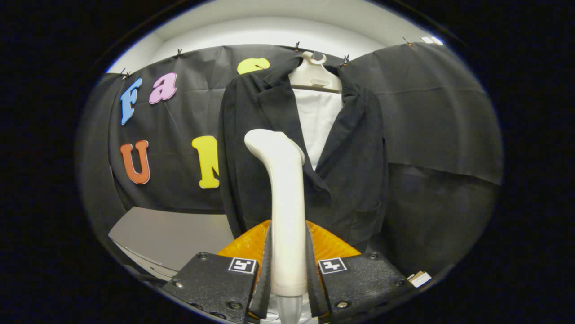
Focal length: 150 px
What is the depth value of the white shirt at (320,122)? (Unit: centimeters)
29 centimeters
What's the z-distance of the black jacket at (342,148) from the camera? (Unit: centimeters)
29 centimeters
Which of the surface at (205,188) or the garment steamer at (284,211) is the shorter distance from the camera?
the garment steamer at (284,211)
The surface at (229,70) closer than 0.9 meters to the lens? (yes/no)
yes
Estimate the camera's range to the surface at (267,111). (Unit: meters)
0.24 meters
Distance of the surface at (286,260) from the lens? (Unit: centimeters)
9 centimeters
